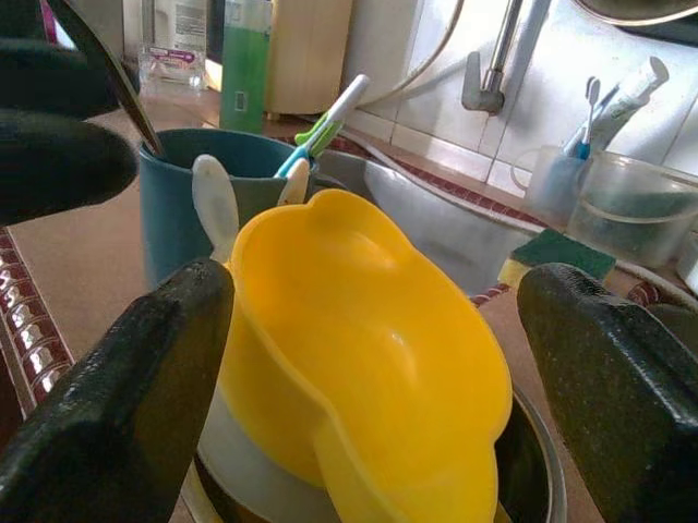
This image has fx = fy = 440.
What's the camera's distance to the bowl near <365, 361>?
Answer: 181 mm.
How much farther from the viewer is the spot at pixel <569, 241> than the spot at pixel <128, 244>?
Answer: 95 mm.
Checking: how far is the spot at pixel <429, 242> from my camera right now?
Answer: 631 mm.
Is the spot at pixel <254, 404> located more distant from the camera compared to the spot at pixel <145, 62>?
Answer: No.
Need depth of the spot at pixel <268, 353> from the camera.
Answer: 111 mm.
depth of the spot at pixel <471, 379>
Answer: 167 mm.
